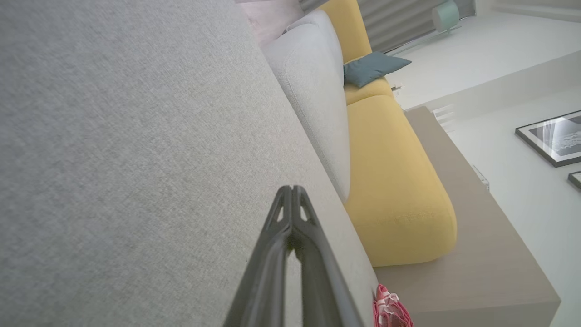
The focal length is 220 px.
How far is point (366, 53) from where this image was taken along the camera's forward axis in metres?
2.511

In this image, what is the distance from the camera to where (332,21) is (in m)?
2.410

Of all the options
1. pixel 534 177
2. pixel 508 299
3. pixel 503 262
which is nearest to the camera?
pixel 508 299

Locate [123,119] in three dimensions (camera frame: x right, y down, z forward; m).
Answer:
(-0.107, -0.034, 0.138)

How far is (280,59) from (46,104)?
1.981 ft

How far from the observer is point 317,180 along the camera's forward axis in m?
0.422

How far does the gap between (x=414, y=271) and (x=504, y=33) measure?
8.871ft

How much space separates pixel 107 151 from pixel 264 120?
7.57 inches

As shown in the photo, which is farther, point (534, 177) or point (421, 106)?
point (421, 106)

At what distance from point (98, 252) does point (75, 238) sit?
0.013m

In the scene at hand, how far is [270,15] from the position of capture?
1.720 metres

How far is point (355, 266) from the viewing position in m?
0.475

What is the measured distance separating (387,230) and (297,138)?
0.591m

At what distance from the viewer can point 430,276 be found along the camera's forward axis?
0.853m

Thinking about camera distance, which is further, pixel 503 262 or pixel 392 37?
pixel 392 37

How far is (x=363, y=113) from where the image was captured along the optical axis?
4.732 ft

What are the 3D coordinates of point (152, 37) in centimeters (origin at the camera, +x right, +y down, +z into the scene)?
(-11.2, -11.0, 17.4)

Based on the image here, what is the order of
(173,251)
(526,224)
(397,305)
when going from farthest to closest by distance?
(526,224), (397,305), (173,251)

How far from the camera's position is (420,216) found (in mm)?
751

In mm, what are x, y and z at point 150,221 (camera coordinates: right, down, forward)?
(-89, 31, 139)

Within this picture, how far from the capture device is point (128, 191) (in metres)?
0.132

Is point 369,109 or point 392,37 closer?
point 369,109
